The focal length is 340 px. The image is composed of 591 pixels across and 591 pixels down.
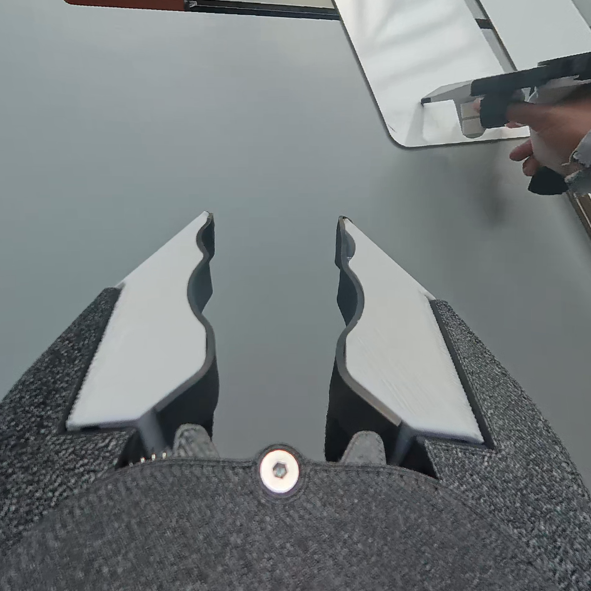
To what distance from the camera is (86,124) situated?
0.26 m

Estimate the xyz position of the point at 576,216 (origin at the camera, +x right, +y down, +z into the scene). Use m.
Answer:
(0.339, -0.101, 0.422)

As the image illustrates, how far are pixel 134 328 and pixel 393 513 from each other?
64 mm

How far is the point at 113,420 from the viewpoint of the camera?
64 mm

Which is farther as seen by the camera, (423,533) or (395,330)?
(395,330)

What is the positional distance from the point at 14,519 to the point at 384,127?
0.41 m

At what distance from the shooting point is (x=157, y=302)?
0.289ft

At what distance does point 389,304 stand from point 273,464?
0.166ft

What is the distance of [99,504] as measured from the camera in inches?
1.98

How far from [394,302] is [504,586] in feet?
0.19

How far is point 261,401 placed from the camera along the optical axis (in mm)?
262

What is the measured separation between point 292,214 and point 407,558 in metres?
0.28

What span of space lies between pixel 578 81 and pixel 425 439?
37.8 centimetres

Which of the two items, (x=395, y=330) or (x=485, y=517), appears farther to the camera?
(x=395, y=330)

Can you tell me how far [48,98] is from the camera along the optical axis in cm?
25.5

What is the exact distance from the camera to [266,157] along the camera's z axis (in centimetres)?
31.0

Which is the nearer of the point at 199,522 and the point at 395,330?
the point at 199,522

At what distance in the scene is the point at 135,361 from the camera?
0.07 metres

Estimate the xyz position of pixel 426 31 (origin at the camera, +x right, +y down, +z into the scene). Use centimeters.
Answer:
(17.8, -36.3, 42.7)

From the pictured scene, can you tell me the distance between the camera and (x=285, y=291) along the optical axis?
0.29 m

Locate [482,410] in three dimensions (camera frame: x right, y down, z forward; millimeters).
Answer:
(35, 21, 70)
